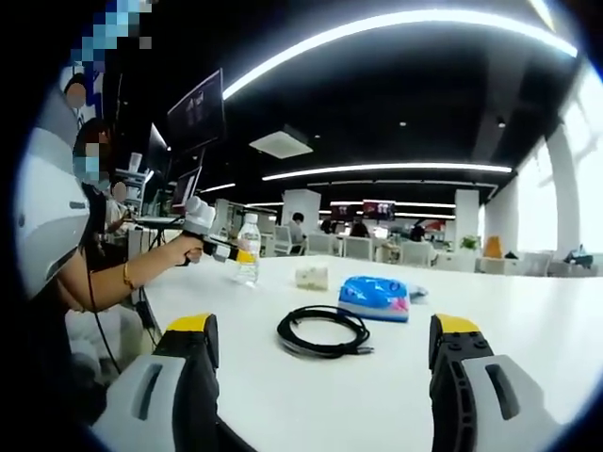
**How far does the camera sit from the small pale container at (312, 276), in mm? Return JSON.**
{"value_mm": 502}

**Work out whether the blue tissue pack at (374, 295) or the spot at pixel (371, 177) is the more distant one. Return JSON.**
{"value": "spot at pixel (371, 177)"}

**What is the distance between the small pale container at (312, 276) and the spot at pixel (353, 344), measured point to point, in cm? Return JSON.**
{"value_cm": 29.1}

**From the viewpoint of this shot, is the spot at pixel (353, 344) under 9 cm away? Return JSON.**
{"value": false}

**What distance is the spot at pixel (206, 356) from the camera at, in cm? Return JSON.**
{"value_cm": 6.5}

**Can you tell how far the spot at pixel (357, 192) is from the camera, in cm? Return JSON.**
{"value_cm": 508.7}

